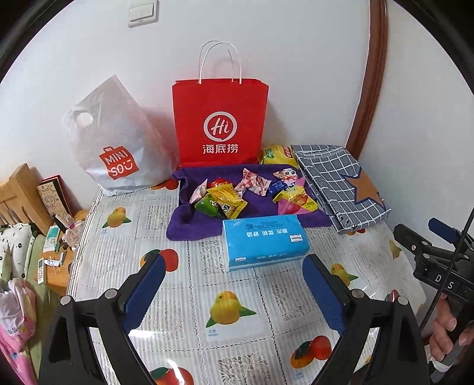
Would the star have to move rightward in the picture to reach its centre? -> No
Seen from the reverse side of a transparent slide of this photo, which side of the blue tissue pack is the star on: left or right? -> Left
